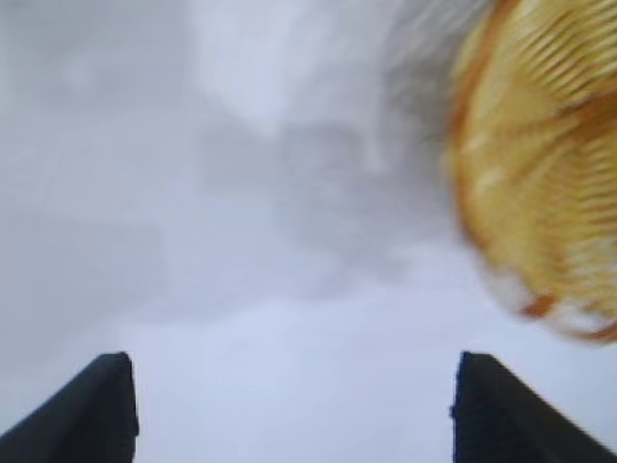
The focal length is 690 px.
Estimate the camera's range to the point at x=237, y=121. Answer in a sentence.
The depth at the point at x=237, y=121 is 0.237 m.
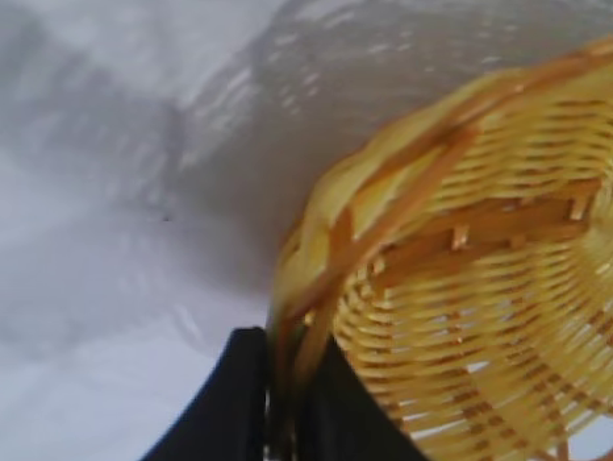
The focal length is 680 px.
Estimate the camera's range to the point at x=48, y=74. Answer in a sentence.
The depth at the point at x=48, y=74 is 0.168 m.
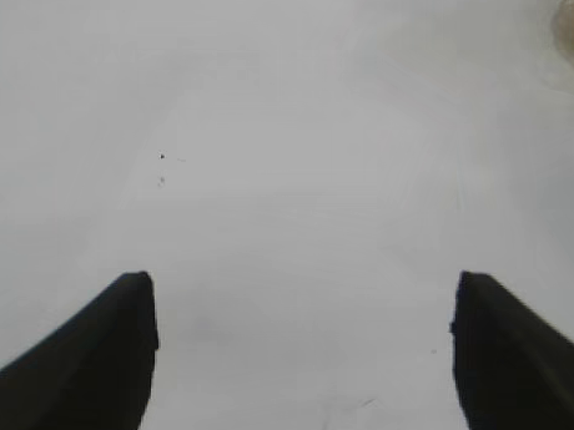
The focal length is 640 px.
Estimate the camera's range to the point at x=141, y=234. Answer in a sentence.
The depth at the point at x=141, y=234 is 0.437 m.
